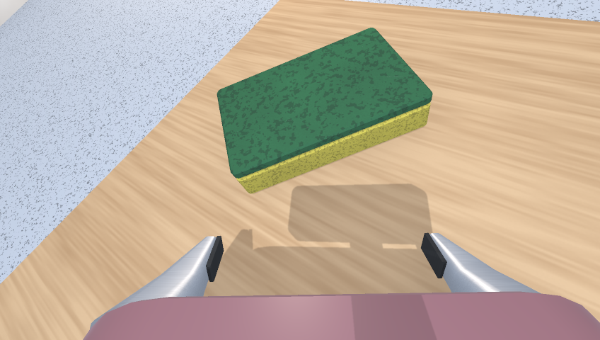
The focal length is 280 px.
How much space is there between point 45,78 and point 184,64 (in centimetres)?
19.1

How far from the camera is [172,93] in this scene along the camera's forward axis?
9.55 inches

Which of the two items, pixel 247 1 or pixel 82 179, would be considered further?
pixel 247 1

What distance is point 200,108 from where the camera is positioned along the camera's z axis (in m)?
0.221

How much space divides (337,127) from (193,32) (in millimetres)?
232

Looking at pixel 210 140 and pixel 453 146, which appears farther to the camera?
pixel 210 140

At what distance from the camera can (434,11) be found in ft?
0.702

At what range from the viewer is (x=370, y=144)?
15.9cm

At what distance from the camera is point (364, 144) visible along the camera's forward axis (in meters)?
0.157

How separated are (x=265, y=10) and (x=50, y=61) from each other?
0.279 m

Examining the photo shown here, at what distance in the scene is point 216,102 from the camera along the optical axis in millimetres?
220

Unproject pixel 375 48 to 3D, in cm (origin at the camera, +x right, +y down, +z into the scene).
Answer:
(4.6, -7.4, 17.0)

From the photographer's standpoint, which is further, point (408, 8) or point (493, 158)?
point (408, 8)

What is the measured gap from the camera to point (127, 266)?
0.161 meters

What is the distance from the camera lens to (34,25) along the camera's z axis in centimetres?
43.0

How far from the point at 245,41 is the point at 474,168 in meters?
0.215

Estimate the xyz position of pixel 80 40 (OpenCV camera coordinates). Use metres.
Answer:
(-0.278, -0.163, 0.354)
